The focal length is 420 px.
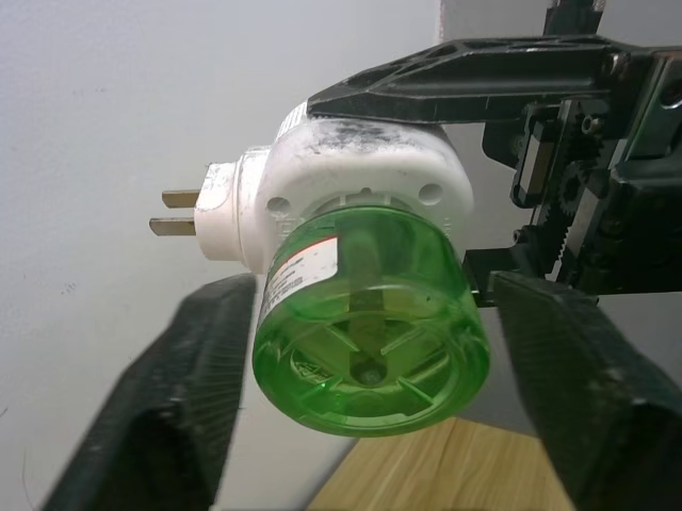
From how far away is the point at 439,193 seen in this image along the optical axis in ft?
0.321

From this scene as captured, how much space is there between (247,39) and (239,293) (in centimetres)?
27.2

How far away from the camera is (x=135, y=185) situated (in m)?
0.230

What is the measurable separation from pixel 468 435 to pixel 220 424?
444mm

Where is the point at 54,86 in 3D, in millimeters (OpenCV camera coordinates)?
(-131, -77, 192)

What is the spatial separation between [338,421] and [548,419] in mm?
43

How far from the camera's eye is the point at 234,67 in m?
0.286

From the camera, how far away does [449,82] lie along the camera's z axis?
0.330ft

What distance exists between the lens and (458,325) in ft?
0.264

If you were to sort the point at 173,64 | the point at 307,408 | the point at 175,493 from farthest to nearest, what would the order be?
1. the point at 173,64
2. the point at 307,408
3. the point at 175,493

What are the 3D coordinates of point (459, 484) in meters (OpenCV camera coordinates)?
(0.111, 0.212, 0.380)

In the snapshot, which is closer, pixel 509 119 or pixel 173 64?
pixel 509 119

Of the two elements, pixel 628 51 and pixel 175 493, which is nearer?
pixel 175 493

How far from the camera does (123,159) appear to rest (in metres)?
0.223

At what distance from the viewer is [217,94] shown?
0.902 feet

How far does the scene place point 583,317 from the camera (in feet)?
0.232

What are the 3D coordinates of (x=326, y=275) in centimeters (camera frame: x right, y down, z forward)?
(-0.2, 0.4, 8.2)

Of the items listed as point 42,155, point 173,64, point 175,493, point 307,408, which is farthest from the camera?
point 173,64

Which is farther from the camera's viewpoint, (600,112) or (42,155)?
(42,155)

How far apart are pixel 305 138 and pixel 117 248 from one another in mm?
169

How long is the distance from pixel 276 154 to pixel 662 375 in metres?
0.084

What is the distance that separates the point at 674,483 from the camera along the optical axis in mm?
57

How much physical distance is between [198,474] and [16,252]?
175 millimetres
